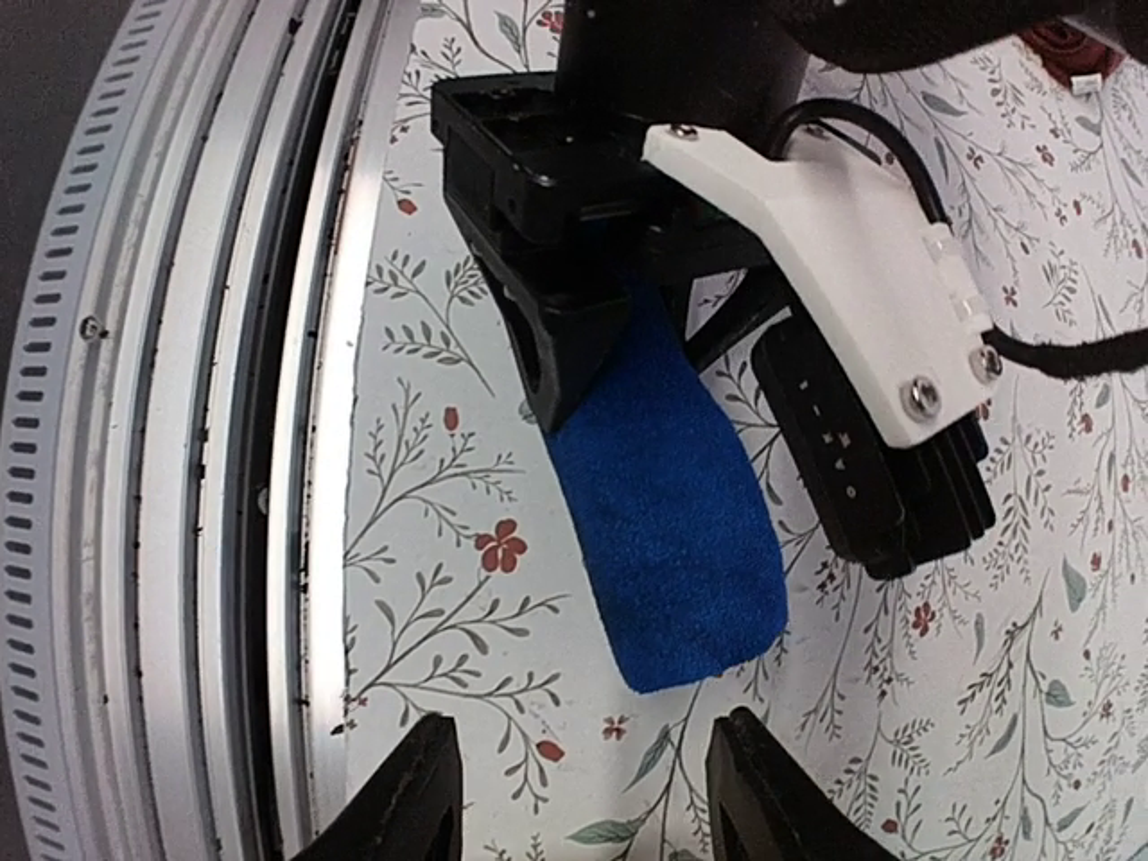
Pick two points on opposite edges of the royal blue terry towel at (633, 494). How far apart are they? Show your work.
Physical size ~ 5.3 cm
Edge pixels: (572, 514), (746, 458)
Apparent size = sqrt((746 - 572)**2 + (514 - 458)**2) = 183 px
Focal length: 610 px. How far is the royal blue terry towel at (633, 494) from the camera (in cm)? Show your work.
Distance = focal length * physical size / apparent size = 610 * 5.3 / 183 = 17.7 cm
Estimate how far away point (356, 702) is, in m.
0.198
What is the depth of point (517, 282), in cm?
12.8
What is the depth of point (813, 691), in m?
0.220
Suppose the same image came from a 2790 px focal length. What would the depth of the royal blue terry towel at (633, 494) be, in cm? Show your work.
Distance = focal length * physical size / apparent size = 2790 * 5.3 / 183 = 80.8 cm
